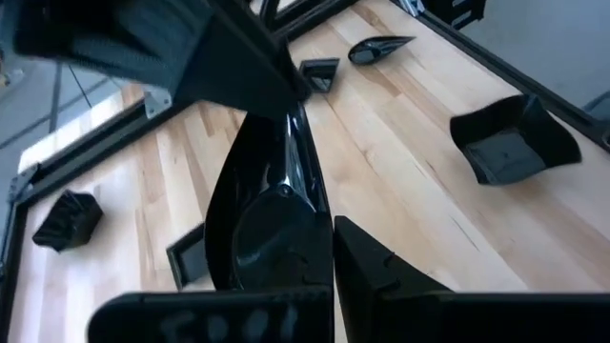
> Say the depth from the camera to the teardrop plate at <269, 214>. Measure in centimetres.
11.7 centimetres.
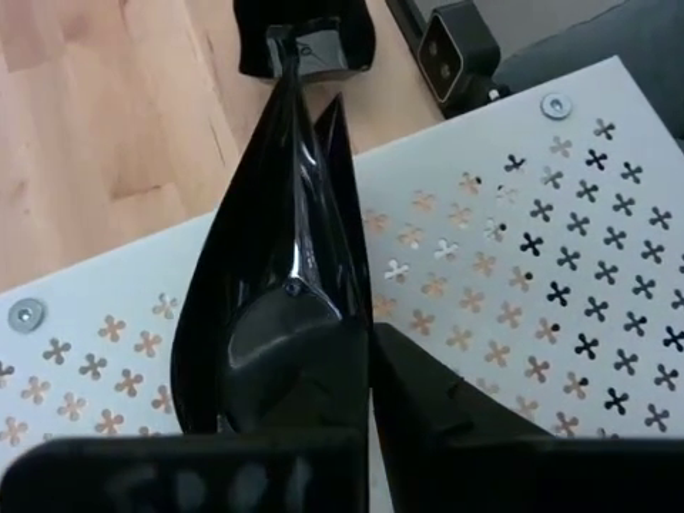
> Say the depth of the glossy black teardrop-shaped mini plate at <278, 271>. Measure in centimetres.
11.6 centimetres.
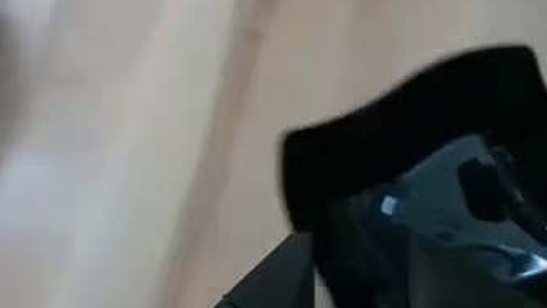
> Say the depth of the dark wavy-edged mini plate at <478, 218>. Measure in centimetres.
14.7 centimetres.
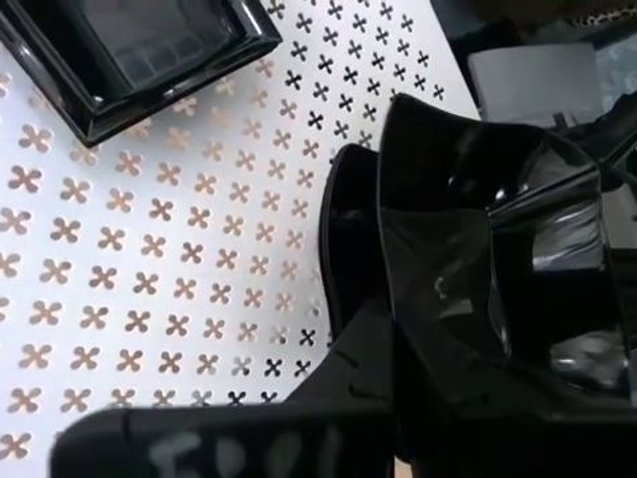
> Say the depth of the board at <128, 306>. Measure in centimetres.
12.8 centimetres.
